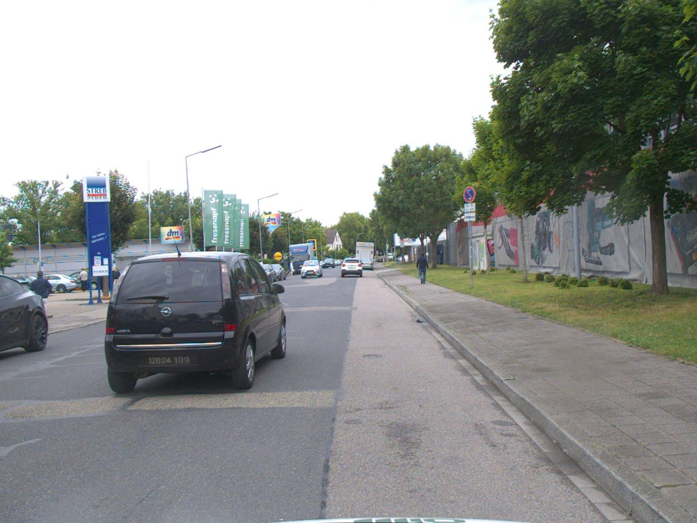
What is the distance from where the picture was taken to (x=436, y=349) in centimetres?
1208

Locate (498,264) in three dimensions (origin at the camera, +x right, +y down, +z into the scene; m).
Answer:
(9.93, 0.19, 46.22)

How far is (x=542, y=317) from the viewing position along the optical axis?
14.9m

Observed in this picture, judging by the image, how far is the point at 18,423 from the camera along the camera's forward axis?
23.7 feet

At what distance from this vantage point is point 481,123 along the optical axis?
28779 millimetres

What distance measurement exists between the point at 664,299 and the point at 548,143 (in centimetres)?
425

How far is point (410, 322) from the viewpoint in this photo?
1734 centimetres

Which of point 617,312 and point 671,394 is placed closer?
point 671,394

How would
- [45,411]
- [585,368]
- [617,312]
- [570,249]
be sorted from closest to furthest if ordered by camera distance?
[45,411]
[585,368]
[617,312]
[570,249]

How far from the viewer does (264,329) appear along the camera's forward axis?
29.8 ft

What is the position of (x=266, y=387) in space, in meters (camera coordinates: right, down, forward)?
(-0.97, 1.44, 8.46)

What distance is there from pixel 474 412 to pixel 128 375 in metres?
3.68

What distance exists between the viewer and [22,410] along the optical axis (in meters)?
7.75

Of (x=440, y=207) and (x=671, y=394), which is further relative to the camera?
(x=440, y=207)

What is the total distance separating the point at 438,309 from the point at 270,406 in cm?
1207

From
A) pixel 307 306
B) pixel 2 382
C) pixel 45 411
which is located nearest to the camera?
pixel 45 411

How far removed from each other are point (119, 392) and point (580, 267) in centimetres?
2155

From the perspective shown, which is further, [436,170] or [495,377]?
[436,170]

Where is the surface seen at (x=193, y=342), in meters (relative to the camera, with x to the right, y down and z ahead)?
(-1.66, 0.83, 7.60)

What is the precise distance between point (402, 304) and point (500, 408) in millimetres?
16508

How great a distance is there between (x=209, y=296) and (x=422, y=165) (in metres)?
51.7

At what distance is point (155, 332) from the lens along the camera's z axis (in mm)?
7621

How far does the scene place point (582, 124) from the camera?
46.8 ft
